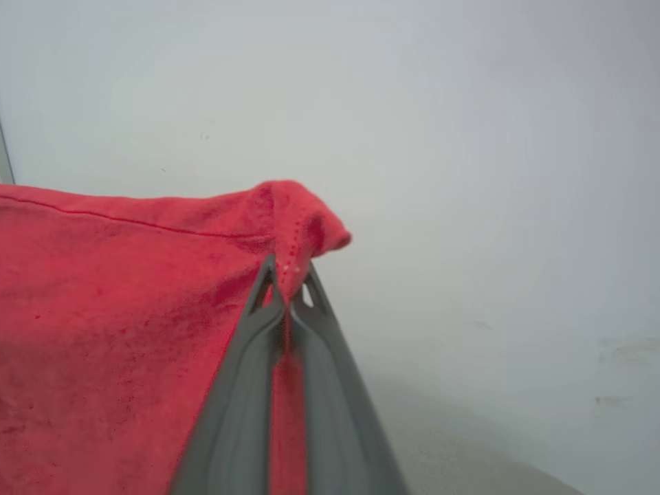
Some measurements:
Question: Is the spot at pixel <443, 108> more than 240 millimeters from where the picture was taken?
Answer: yes

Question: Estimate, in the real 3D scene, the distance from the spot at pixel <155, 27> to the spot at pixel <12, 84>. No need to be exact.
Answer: 52 centimeters

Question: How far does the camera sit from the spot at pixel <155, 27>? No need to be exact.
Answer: 57 centimeters

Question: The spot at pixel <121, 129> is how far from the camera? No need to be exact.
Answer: 67 centimeters

